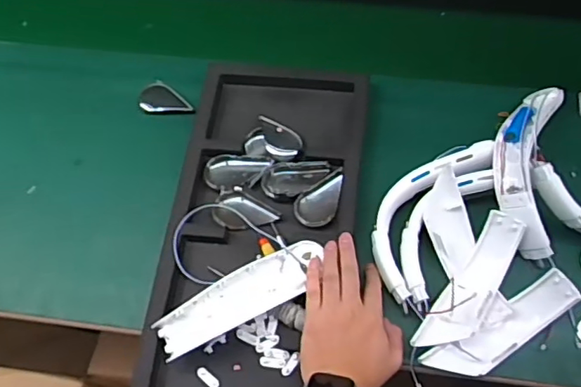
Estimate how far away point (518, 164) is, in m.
0.631
